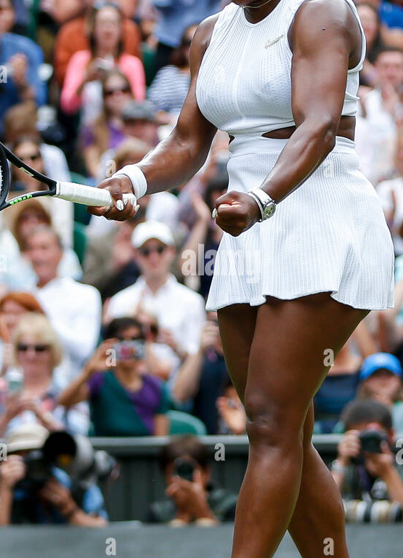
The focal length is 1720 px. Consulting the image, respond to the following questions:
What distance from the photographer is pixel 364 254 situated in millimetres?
4793

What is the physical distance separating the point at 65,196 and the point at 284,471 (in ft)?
3.09

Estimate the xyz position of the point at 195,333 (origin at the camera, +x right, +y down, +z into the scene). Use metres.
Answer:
(-0.04, 0.33, 10.47)

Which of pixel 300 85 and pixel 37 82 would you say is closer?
pixel 300 85

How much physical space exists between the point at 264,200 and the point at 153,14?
9183 millimetres

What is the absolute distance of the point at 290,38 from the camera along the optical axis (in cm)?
481

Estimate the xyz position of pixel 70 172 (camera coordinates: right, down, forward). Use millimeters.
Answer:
(-910, -737, 11942)

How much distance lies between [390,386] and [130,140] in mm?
2739

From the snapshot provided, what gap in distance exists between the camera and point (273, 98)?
15.8 ft

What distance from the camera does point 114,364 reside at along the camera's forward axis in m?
10.0

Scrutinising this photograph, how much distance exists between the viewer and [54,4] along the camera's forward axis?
1330 centimetres

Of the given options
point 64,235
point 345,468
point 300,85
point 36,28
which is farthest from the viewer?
point 36,28

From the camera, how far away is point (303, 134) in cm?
454

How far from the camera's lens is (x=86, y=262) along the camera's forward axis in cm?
1110

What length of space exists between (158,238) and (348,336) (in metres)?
5.77

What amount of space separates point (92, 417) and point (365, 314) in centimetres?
543

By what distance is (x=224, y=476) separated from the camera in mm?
9566

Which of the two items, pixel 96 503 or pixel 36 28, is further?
pixel 36 28

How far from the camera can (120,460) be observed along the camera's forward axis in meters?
9.75

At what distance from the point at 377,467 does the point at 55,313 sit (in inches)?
96.3

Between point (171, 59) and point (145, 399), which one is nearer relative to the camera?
point (145, 399)

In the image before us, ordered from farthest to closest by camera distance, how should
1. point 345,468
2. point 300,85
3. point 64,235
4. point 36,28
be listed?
point 36,28
point 64,235
point 345,468
point 300,85

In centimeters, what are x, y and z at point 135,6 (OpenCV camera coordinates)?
(-51, -212, 1338)
